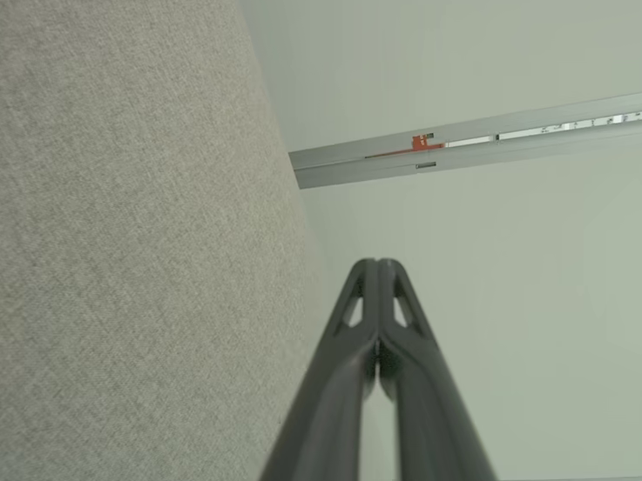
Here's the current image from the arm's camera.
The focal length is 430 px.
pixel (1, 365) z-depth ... 14.8cm
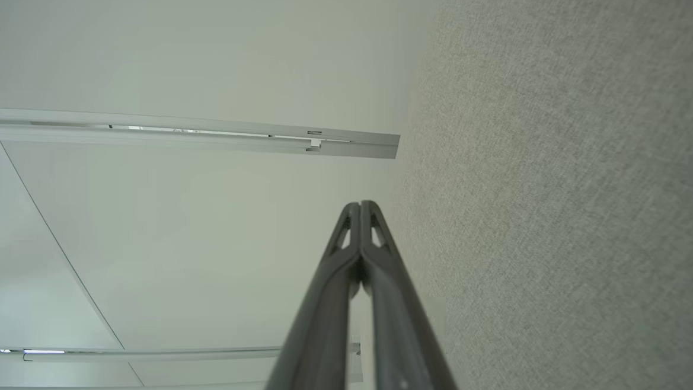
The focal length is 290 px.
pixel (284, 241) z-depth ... 71.5cm
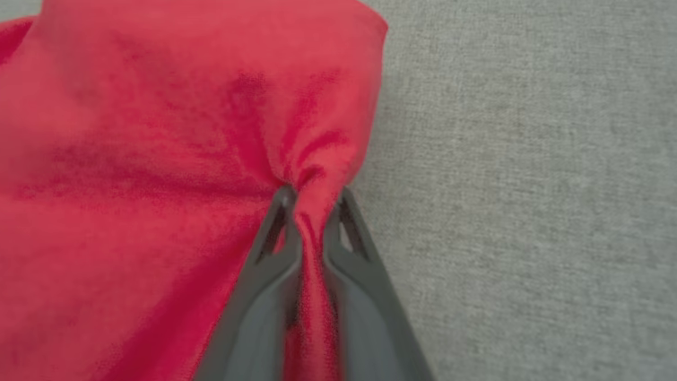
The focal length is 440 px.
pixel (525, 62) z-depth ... 16.4cm
